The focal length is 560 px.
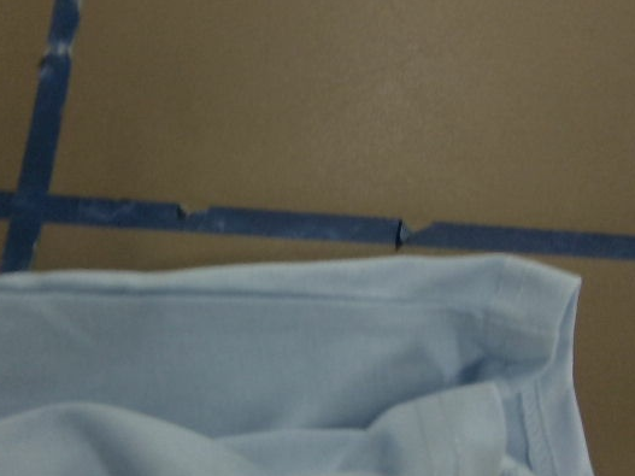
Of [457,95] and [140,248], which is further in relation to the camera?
[457,95]

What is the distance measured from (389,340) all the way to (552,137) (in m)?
0.11

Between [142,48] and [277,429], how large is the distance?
144mm

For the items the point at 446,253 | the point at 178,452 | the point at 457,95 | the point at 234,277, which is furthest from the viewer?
the point at 457,95

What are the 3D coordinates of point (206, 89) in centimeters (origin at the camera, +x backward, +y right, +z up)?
(-20.5, -4.1, 5.5)

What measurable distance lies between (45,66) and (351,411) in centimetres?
15.9

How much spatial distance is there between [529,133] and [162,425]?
17.2 cm

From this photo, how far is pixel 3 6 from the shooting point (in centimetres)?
20.2

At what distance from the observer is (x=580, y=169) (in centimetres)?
22.0

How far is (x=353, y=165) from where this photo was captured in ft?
0.67

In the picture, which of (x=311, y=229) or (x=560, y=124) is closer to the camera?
(x=311, y=229)

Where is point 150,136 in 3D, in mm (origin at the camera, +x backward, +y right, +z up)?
(-195, -59, 36)

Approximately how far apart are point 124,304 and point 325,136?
0.305ft

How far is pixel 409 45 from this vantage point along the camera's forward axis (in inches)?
8.94

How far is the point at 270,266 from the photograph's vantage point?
178 millimetres

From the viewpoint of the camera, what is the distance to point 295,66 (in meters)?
0.21

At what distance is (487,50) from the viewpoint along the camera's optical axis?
0.764ft

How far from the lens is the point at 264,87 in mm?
209

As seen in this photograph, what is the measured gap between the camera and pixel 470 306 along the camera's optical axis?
0.598ft

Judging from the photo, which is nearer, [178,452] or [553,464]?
[178,452]

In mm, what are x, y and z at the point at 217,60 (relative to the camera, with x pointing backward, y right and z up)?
(-210, -38, 67)

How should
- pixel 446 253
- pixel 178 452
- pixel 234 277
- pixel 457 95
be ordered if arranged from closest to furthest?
pixel 178 452 → pixel 234 277 → pixel 446 253 → pixel 457 95

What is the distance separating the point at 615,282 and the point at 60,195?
0.20 metres
